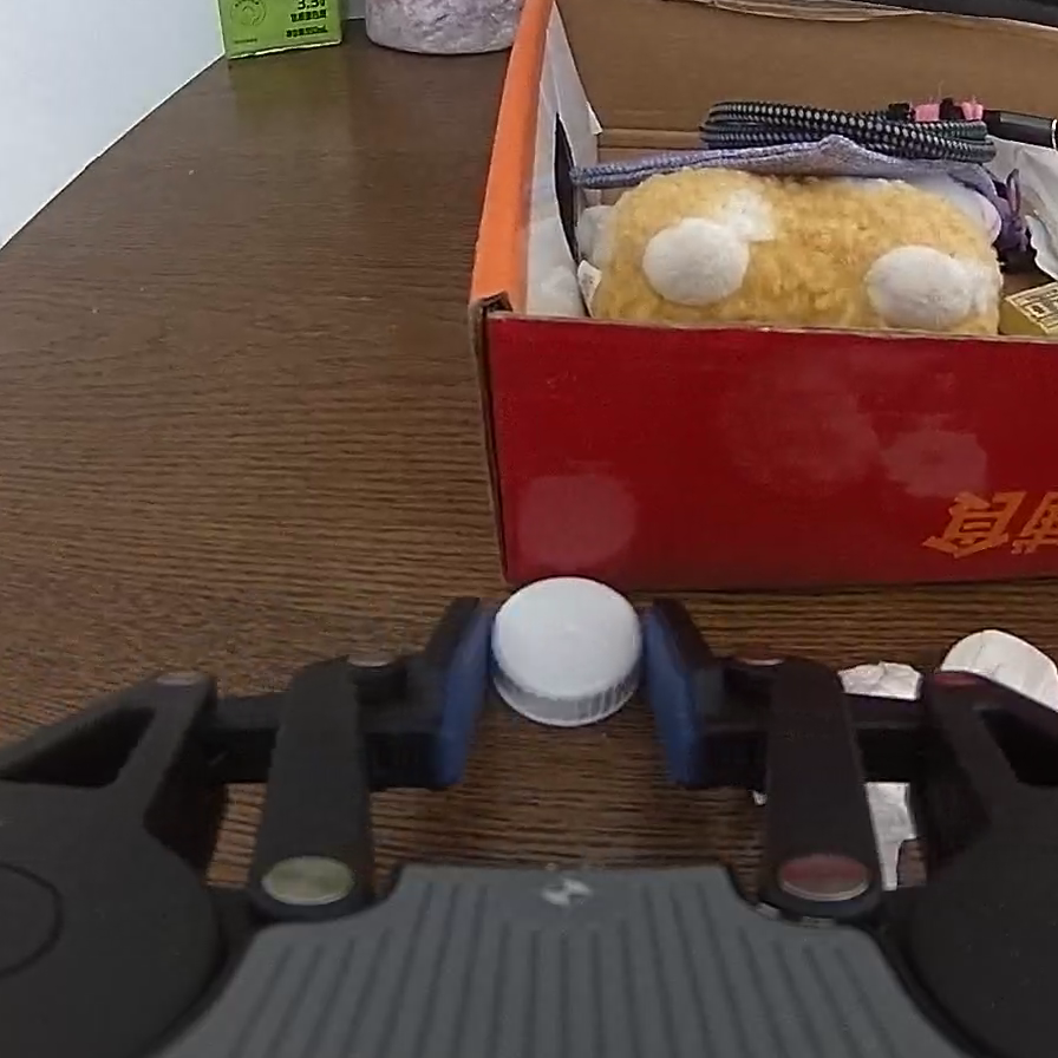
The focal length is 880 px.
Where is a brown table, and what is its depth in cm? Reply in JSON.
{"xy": [164, 372], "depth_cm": 23.9}
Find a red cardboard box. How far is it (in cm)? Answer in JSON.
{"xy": [991, 467], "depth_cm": 15.1}
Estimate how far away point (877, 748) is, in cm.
9.5
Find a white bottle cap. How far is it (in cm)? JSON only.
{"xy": [568, 650], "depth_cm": 14.7}
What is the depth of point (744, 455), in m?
0.150
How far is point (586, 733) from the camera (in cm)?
15.5
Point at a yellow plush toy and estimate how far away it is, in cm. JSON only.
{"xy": [796, 266], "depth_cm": 18.7}
